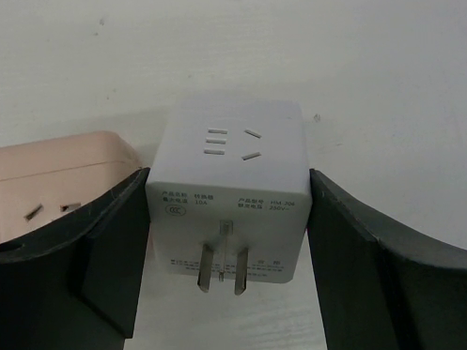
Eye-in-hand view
Would you mind estimating how wide the white cube socket at pixel (229, 199) is in centimetres? Roughly is fine. Write numbers in words.

six centimetres

distance from camera to the white cube socket at pixel (229, 199) in centimetres? Roughly is fine. Write numbers in words.

thirteen centimetres

